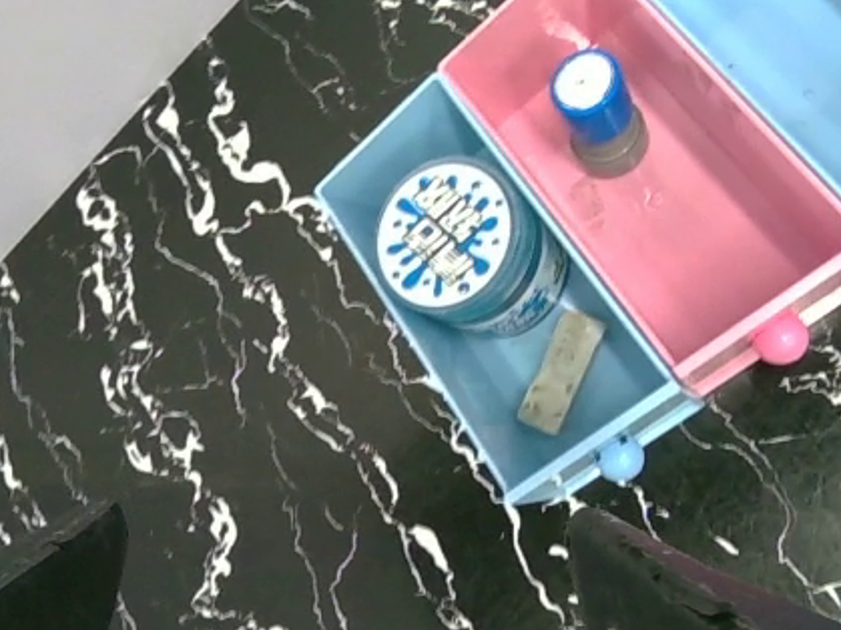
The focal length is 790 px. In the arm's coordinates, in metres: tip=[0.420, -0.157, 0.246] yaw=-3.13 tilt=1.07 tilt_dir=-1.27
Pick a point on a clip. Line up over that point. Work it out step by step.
Clip: at (565, 370)
Where the gripper would land: (583, 521)
Error right in the image ≈ -0.003 m
Error up in the image ≈ 0.066 m
Image right, in the arm's axes = (cos(yaw), sin(yaw)) = (cos(-3.13), sin(-3.13)) = (-1.000, -0.012)
Image up, in the arm's axes = (-sin(yaw), cos(yaw)) = (0.012, -1.000)
Move = error right × image right + error up × image up = -0.003 × (-1.000, -0.012) + 0.066 × (0.012, -1.000) = (0.004, -0.066) m
Target = tip + move = (0.420, -0.157) + (0.004, -0.066) = (0.424, -0.223) m
Distance to move = √(0.004² + (-0.066)²) = 0.066 m
Lined up to begin with (within 0.02 m)? 0.066 ≥ 0.02, so no
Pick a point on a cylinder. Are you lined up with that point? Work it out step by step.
Cylinder: at (595, 97)
Where the gripper would land: (583, 521)
Error right in the image ≈ 0.023 m
Error up in the image ≈ 0.162 m
Image right, in the arm's axes = (cos(yaw), sin(yaw)) = (cos(-3.13), sin(-3.13)) = (-1.000, -0.012)
Image up, in the arm's axes = (-sin(yaw), cos(yaw)) = (0.012, -1.000)
Move = error right × image right + error up × image up = 0.023 × (-1.000, -0.012) + 0.162 × (0.012, -1.000) = (-0.021, -0.162) m
Target = tip + move = (0.420, -0.157) + (-0.021, -0.162) = (0.399, -0.319) m
Distance to move = √((-0.021)² + (-0.162)²) = 0.163 m
Lined up (within 0.02 m)? 0.163 ≥ 0.02, so no
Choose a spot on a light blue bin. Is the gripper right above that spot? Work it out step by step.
Light blue bin: at (414, 330)
Where the gripper would land: (583, 521)
Error right in the image ≈ -0.054 m
Error up in the image ≈ 0.079 m
Image right, in the arm's axes = (cos(yaw), sin(yaw)) = (cos(-3.13), sin(-3.13)) = (-1.000, -0.012)
Image up, in the arm's axes = (-sin(yaw), cos(yaw)) = (0.012, -1.000)
Move = error right × image right + error up × image up = -0.054 × (-1.000, -0.012) + 0.079 × (0.012, -1.000) = (0.055, -0.078) m
Target = tip + move = (0.420, -0.157) + (0.055, -0.078) = (0.475, -0.235) m
Distance to move = √(0.055² + (-0.078)²) = 0.095 m
Lined up (within 0.02 m)? 0.095 ≥ 0.02, so no
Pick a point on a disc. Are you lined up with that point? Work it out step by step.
Disc: at (464, 237)
Where the gripper would land: (583, 521)
Error right in the image ≈ -0.029 m
Error up in the image ≈ 0.111 m
Image right, in the arm's axes = (cos(yaw), sin(yaw)) = (cos(-3.13), sin(-3.13)) = (-1.000, -0.012)
Image up, in the arm's axes = (-sin(yaw), cos(yaw)) = (0.012, -1.000)
Move = error right × image right + error up × image up = -0.029 × (-1.000, -0.012) + 0.111 × (0.012, -1.000) = (0.030, -0.111) m
Target = tip + move = (0.420, -0.157) + (0.030, -0.111) = (0.450, -0.268) m
Distance to move = √(0.030² + (-0.111)²) = 0.115 m
Lined up (within 0.02 m)? 0.115 ≥ 0.02, so no
